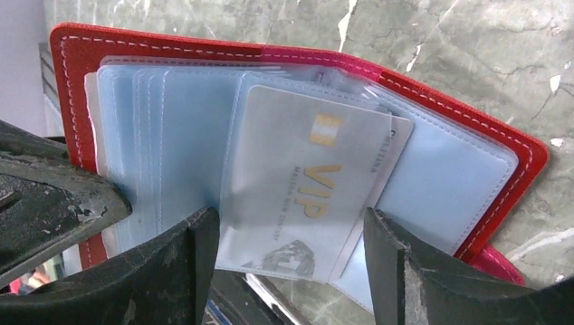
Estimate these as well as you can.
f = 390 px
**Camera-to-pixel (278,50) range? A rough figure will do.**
12 cm.

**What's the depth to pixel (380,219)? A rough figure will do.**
12 cm.

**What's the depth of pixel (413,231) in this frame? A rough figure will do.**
14 cm.

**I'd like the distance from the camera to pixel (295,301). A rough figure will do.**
23 cm.

